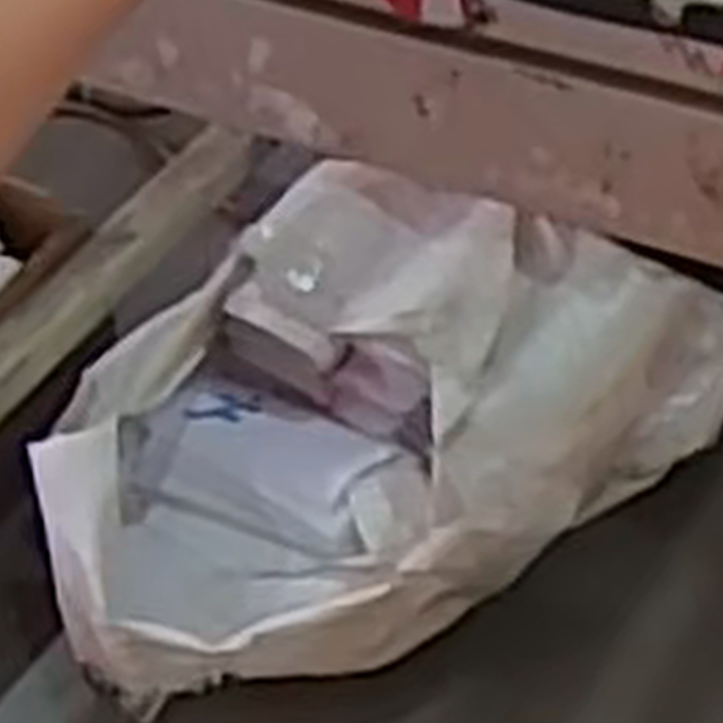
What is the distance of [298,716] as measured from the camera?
1.179 metres

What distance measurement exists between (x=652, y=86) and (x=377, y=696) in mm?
797

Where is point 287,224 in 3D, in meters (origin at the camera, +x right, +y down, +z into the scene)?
(-0.053, -0.099, 1.384)

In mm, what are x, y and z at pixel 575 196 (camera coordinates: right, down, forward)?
(53, -41, 471)

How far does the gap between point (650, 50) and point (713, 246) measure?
56 mm

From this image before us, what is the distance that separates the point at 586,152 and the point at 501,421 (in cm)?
73.0

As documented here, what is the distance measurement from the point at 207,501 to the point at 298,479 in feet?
0.217

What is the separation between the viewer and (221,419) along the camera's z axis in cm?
134.1

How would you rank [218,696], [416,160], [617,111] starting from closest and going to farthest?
1. [617,111]
2. [416,160]
3. [218,696]

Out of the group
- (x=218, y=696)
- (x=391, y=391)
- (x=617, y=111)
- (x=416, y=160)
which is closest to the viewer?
(x=617, y=111)

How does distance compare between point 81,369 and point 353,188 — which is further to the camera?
point 353,188

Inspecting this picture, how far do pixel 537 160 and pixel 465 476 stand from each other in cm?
69.2

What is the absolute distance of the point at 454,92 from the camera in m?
0.470

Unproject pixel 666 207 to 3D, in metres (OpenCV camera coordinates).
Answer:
(0.074, -0.037, 0.457)

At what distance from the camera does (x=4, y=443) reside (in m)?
1.262

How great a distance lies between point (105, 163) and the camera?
1.736m

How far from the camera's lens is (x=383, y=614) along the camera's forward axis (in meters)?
1.150

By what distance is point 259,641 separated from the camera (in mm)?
1144

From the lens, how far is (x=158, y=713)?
46.81 inches

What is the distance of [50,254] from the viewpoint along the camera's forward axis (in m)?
1.362

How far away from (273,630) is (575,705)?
184 mm

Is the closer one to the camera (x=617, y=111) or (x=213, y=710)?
(x=617, y=111)
